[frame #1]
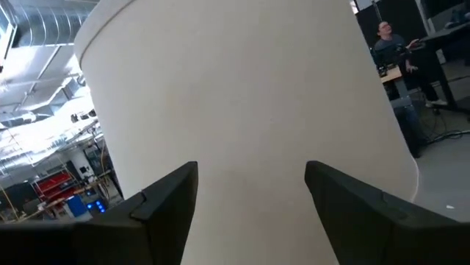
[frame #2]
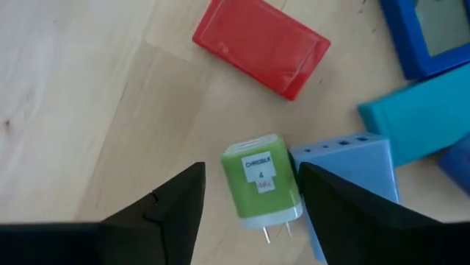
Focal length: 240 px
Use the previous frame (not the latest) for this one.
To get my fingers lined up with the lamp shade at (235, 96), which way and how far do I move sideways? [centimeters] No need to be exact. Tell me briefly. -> Roughly 1cm to the left for the lamp shade at (235, 96).
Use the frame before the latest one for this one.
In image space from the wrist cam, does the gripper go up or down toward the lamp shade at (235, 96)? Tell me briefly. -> Camera frame says up.
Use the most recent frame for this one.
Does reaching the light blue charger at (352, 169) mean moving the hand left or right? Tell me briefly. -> Right, no doubt.
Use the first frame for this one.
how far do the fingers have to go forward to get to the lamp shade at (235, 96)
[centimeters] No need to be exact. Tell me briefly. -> The lamp shade at (235, 96) is 6cm ahead.
